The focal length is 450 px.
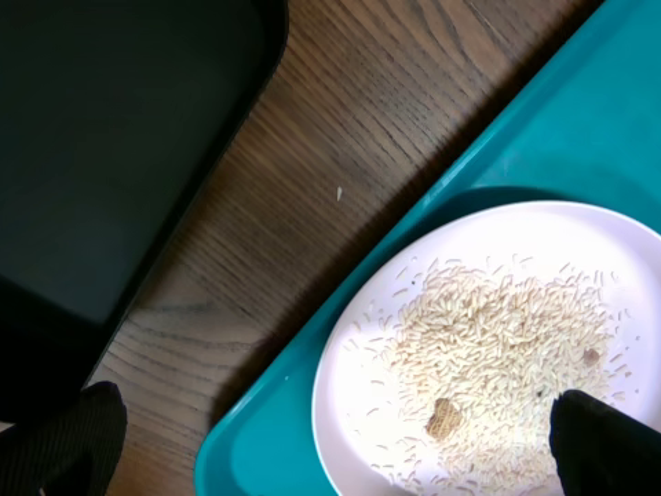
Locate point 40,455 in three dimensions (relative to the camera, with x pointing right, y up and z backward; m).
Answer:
(-0.046, -0.033, -0.071)

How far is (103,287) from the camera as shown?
19.8cm

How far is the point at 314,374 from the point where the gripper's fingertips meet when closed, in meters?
0.12

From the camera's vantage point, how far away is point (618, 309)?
8.08 inches

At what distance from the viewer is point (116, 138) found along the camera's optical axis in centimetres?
18.0

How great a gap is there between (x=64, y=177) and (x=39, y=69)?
0.134 feet

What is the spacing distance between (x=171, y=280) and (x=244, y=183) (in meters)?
0.05

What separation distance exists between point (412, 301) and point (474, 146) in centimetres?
7.1

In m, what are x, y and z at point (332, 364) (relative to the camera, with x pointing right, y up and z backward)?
(0.001, -0.052, -0.201)

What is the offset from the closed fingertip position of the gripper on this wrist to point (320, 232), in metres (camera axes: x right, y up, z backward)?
(-0.006, 0.041, -0.100)

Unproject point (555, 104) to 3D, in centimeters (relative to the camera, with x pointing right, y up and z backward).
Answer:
(9.3, 5.9, -18.1)

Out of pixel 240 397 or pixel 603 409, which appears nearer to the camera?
pixel 603 409

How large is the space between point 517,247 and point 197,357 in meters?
0.15

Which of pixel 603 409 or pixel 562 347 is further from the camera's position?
pixel 562 347

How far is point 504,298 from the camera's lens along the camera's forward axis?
7.84 inches

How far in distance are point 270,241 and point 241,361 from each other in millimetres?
61

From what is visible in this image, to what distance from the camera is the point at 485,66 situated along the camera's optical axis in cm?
17.9

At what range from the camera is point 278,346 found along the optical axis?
0.21m

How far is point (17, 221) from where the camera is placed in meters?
0.19

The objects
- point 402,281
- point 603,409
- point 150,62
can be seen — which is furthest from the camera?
point 402,281

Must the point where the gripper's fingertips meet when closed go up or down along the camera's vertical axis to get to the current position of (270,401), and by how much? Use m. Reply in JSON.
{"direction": "down", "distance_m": 0.039}

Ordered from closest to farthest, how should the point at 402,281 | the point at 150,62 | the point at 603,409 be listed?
the point at 603,409 < the point at 150,62 < the point at 402,281

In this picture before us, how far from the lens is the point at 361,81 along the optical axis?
0.18 metres

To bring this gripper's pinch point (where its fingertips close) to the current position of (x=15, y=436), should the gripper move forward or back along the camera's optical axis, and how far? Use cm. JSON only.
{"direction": "back", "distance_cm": 2.6}

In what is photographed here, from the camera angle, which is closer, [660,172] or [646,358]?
[660,172]

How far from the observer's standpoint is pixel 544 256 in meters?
0.20

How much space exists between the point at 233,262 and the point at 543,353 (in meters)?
0.15
